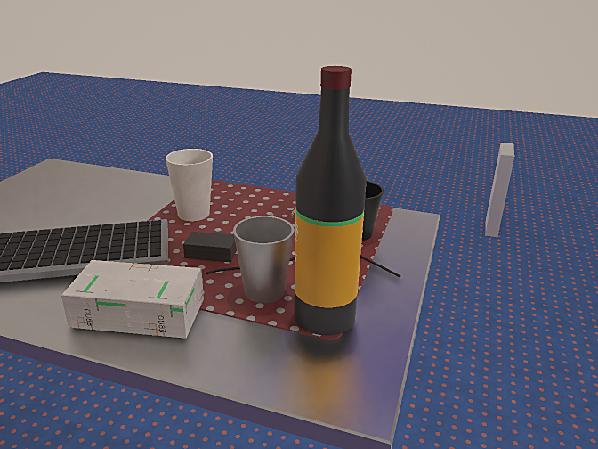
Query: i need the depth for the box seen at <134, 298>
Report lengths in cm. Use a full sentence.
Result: Along the camera's viewing axis, the box seen at <134, 298> is 61.8 cm out.
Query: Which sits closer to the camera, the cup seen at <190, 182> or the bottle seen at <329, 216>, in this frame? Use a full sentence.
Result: In the comparison between the cup seen at <190, 182> and the bottle seen at <329, 216>, the closer to the camera is the bottle.
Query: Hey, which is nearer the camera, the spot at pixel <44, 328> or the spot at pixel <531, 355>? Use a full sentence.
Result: Out of the spot at pixel <44, 328> and the spot at pixel <531, 355>, closest to the camera is the spot at pixel <44, 328>.
